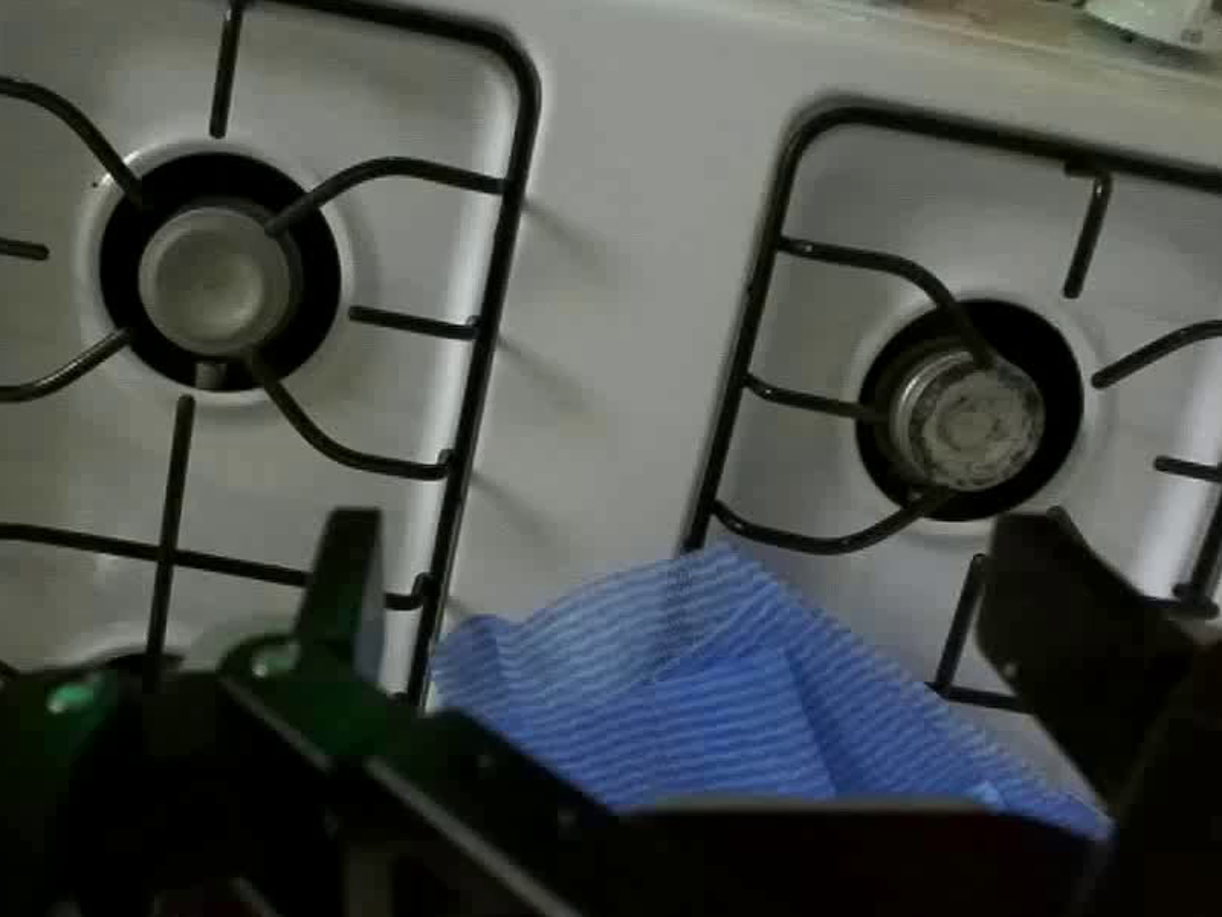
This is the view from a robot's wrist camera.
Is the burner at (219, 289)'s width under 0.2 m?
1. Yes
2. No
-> 1
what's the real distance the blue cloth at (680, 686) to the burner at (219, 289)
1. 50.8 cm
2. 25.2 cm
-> 2
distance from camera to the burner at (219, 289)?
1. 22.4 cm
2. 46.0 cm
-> 2
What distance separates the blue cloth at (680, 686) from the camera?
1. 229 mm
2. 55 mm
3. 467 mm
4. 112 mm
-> 3
